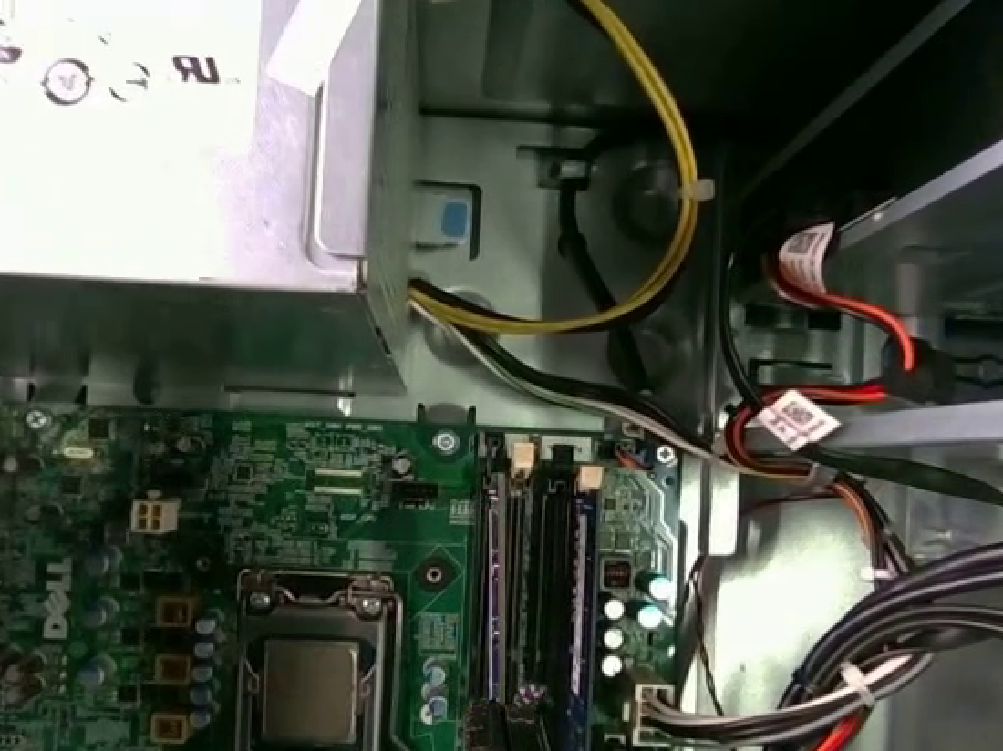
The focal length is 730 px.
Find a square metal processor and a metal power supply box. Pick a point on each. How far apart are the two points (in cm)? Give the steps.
Square metal processor: at (309, 675), depth ≈ 22.8 cm
Metal power supply box: at (163, 186), depth ≈ 9.6 cm
Difference in the image plane ≈ 10.7 cm
Depth difference = 22.8 - 9.6 = 13.2 cm
Total distance = sqrt(difference in the image plane^2 + depth difference^2) = sqrt(10.7^2 + 13.2^2) = 17.0 cm
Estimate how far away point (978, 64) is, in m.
0.138
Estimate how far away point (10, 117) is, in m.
0.095
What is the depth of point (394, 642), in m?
0.232
